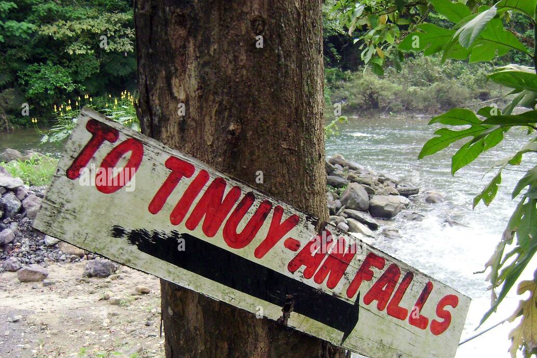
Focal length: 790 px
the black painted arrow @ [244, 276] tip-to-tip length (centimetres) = 47
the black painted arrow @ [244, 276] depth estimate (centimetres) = 142
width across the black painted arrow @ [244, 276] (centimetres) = 6
